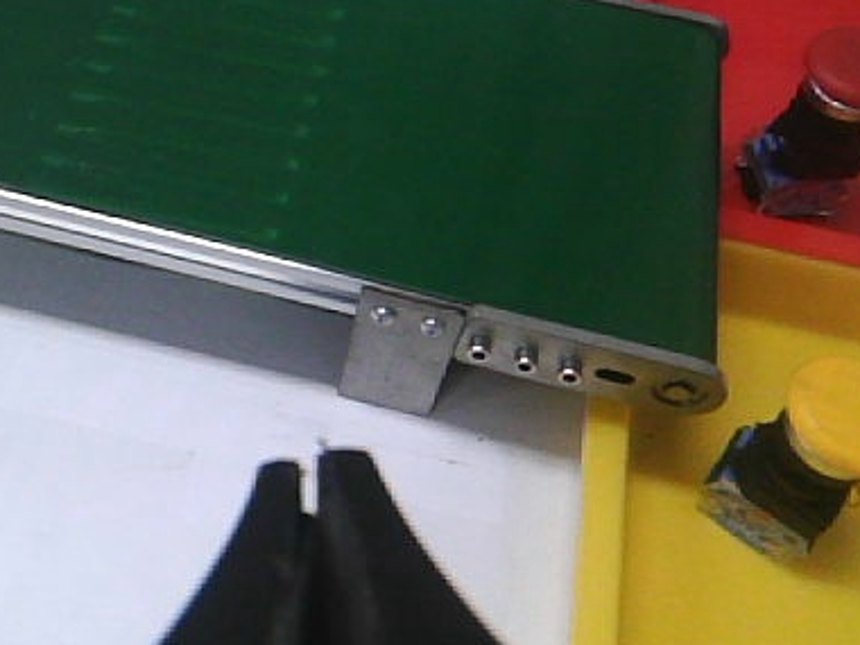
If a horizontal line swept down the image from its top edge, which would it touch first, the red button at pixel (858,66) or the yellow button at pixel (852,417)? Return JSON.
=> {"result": "the red button"}
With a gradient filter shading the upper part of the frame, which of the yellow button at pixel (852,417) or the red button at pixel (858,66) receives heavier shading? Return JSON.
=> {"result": "the red button"}
